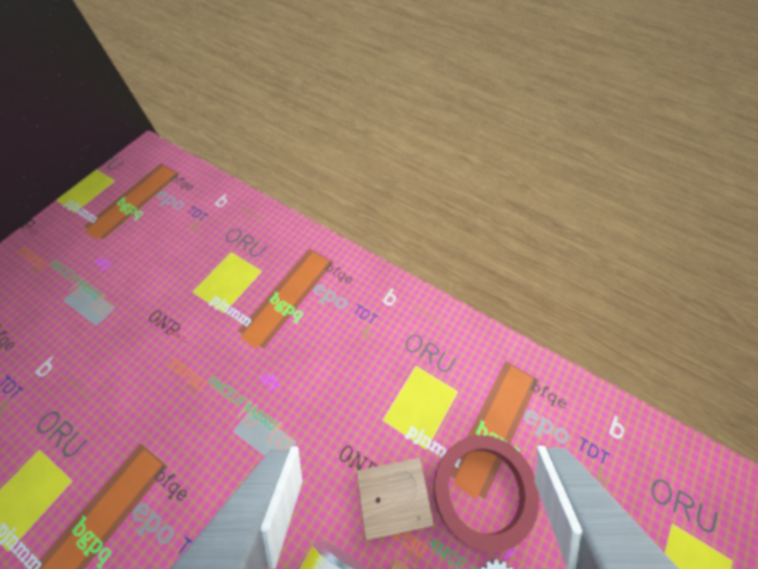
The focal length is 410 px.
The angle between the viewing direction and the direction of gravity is 27°.
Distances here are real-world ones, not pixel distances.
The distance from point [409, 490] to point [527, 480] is 12.0 centimeters.
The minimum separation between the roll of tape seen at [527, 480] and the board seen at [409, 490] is 0.7 centimeters.
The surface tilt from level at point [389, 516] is 0°.
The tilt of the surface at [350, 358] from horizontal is 0°.
